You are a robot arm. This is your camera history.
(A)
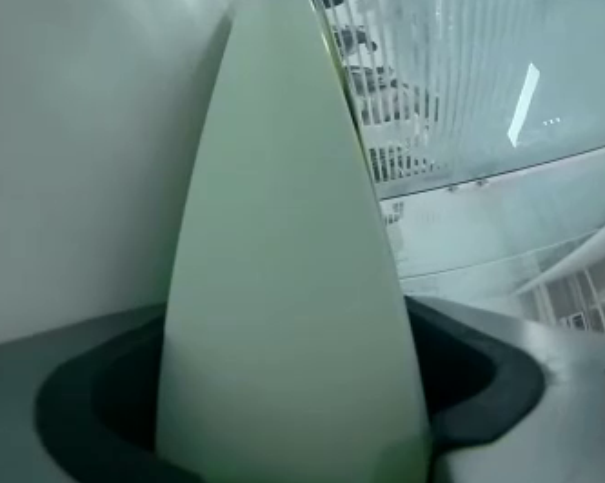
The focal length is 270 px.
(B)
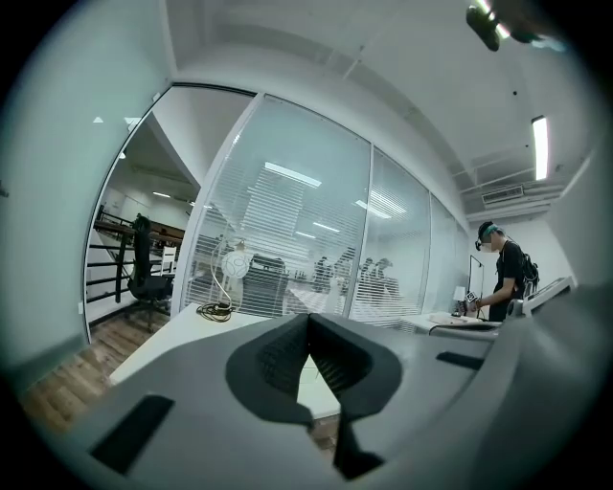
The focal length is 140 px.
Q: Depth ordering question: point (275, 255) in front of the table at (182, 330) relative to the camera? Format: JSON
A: {"result": false}
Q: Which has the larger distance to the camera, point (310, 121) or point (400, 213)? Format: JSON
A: {"result": "point (400, 213)"}
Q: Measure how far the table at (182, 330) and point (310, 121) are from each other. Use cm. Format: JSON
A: {"result_cm": 151.9}
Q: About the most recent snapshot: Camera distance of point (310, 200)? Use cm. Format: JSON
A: {"result_cm": 91.4}
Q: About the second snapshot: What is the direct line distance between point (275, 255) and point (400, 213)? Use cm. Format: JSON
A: {"result_cm": 117.5}
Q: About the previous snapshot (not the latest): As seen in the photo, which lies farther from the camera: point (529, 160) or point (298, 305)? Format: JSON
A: {"result": "point (529, 160)"}
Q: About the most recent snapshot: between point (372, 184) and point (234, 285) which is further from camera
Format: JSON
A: {"result": "point (372, 184)"}
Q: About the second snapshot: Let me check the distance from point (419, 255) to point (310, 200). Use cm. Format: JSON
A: {"result_cm": 123.2}
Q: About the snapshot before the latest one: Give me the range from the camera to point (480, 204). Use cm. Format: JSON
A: {"result_cm": 85.7}
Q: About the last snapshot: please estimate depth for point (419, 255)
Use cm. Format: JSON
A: {"result_cm": 126.1}
